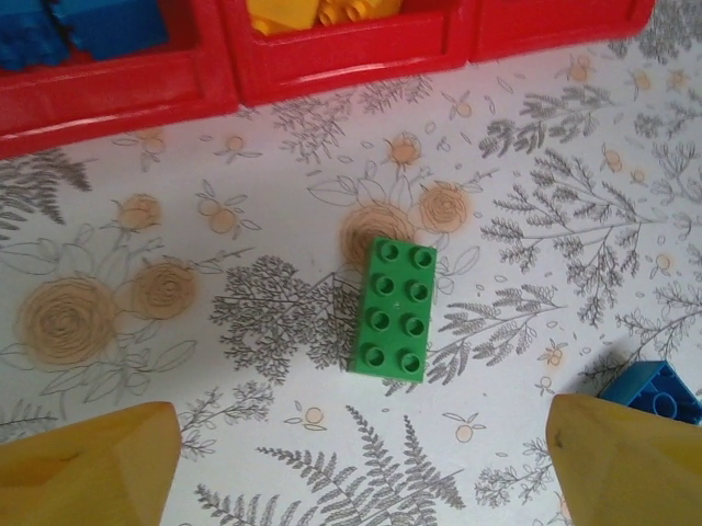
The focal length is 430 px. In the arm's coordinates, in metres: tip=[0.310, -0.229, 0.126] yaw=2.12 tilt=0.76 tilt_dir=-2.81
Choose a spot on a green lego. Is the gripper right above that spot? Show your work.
Green lego: pixel (392, 309)
Going straight down, the gripper lands at: (314, 403)
Error right in the picture: about 0.032 m
Error up in the picture: about 0.041 m
Picture right, in the arm's axes = (cos(yaw), sin(yaw)) = (cos(2.12), sin(2.12)) = (-0.522, 0.853)
Picture up, in the arm's axes = (-sin(yaw), cos(yaw)) = (-0.853, -0.522)
Move = error right * picture right + error up * picture up = 0.032 * (-0.522, 0.853) + 0.041 * (-0.853, -0.522) = (-0.052, 0.006) m
Goal = tip + move = (0.310, -0.229) + (-0.052, 0.006) = (0.258, -0.223) m
Length of the move = sqrt((-0.052)^2 + 0.006^2) = 0.052 m
Lined up (within 0.02 m)? 0.052 >= 0.02, so no
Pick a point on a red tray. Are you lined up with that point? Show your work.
Red tray: pixel (339, 59)
Going straight down, the gripper lands at: (314, 403)
Error right in the picture: about 0.005 m
Error up in the picture: about 0.155 m
Picture right, in the arm's axes = (cos(yaw), sin(yaw)) = (cos(2.12), sin(2.12)) = (-0.522, 0.853)
Picture up, in the arm's axes = (-sin(yaw), cos(yaw)) = (-0.853, -0.522)
Move = error right * picture right + error up * picture up = 0.005 * (-0.522, 0.853) + 0.155 * (-0.853, -0.522) = (-0.135, -0.077) m
Goal = tip + move = (0.310, -0.229) + (-0.135, -0.077) = (0.175, -0.306) m
Length of the move = sqrt((-0.135)^2 + (-0.077)^2) = 0.155 m
Lined up (within 0.02 m)? 0.155 >= 0.02, so no
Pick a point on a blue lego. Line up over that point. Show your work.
Blue lego: pixel (655, 392)
Going straight down, the gripper lands at: (314, 403)
Error right in the picture: about 0.165 m
Error up in the picture: about 0.003 m
Picture right, in the arm's axes = (cos(yaw), sin(yaw)) = (cos(2.12), sin(2.12)) = (-0.522, 0.853)
Picture up, in the arm's axes = (-sin(yaw), cos(yaw)) = (-0.853, -0.522)
Move = error right * picture right + error up * picture up = 0.165 * (-0.522, 0.853) + 0.003 * (-0.853, -0.522) = (-0.089, 0.139) m
Goal = tip + move = (0.310, -0.229) + (-0.089, 0.139) = (0.221, -0.090) m
Length of the move = sqrt((-0.089)^2 + 0.139^2) = 0.165 m
Lined up to begin with (within 0.02 m)? 0.165 >= 0.02, so no
